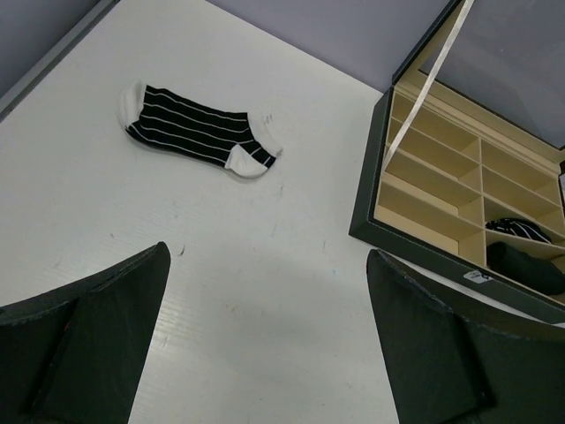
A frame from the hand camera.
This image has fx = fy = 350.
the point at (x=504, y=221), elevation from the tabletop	3 cm
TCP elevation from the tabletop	22 cm
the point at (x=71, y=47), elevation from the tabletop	0 cm
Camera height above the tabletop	36 cm
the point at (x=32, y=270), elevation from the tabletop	0 cm
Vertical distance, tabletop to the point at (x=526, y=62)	14 cm
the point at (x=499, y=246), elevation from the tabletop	3 cm
